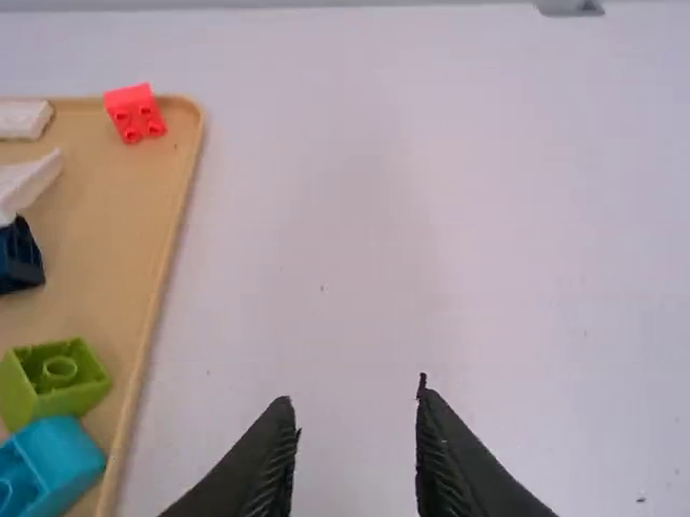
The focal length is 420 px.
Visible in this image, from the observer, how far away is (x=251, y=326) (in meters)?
0.23

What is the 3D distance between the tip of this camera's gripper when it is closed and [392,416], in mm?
116

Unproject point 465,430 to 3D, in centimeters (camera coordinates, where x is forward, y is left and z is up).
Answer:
(7.3, -1.9, -2.9)

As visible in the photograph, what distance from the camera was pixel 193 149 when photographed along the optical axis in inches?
11.73

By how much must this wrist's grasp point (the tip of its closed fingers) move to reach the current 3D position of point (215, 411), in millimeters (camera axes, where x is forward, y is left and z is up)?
(108, 68, -38)

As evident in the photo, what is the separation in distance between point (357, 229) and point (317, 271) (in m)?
0.04

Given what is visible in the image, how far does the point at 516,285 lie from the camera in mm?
244

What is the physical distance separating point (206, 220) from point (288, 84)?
0.16 m

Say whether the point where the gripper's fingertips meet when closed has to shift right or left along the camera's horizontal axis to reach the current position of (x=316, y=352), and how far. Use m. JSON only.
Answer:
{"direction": "left", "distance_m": 0.020}

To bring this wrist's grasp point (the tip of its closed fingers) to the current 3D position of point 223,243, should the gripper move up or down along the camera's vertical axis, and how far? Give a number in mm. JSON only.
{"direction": "up", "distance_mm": 46}

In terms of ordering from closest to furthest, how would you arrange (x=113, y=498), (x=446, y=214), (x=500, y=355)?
(x=113, y=498) < (x=500, y=355) < (x=446, y=214)

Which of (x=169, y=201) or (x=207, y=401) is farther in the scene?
(x=169, y=201)

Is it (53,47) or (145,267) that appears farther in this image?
(53,47)

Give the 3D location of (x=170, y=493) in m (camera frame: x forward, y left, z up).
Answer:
(0.182, 0.080, -0.101)

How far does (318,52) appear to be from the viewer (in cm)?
38.8

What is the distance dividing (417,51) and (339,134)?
140 millimetres

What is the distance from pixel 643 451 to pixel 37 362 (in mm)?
280

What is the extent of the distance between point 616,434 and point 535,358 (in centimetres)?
4.8

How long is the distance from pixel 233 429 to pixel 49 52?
0.40 m

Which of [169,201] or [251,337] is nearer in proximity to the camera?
[251,337]

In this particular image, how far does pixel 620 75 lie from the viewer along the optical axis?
0.37 m

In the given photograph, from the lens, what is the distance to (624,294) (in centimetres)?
24.1

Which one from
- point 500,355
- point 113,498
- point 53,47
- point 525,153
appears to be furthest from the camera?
point 53,47

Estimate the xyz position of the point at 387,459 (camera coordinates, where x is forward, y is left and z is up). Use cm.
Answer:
(19.1, -1.5, -9.0)

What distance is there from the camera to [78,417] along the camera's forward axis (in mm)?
193

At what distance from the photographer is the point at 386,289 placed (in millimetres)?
243

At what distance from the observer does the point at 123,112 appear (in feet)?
0.95
